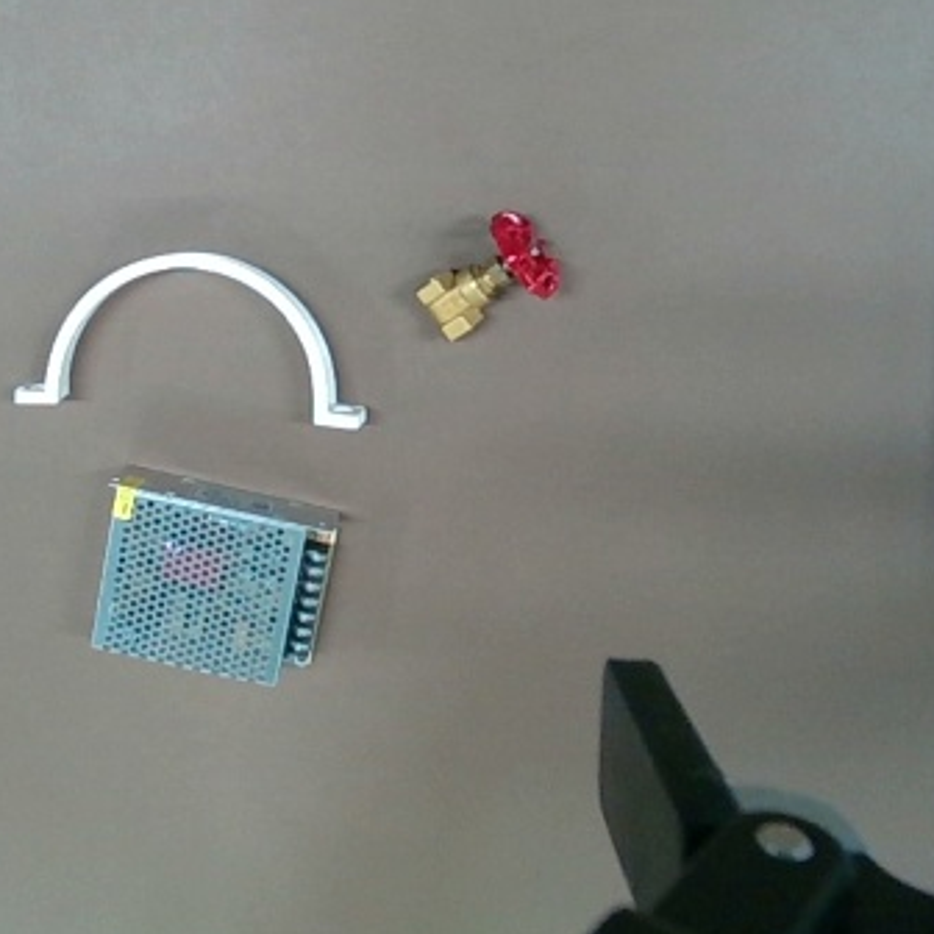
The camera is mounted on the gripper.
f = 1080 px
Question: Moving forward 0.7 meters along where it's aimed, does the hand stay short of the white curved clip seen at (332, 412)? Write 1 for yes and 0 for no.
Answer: 0

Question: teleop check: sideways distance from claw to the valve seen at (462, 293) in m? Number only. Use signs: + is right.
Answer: 0.070

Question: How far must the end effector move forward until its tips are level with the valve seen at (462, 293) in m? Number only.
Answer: 0.428

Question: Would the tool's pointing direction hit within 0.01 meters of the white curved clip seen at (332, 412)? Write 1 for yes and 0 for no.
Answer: 0

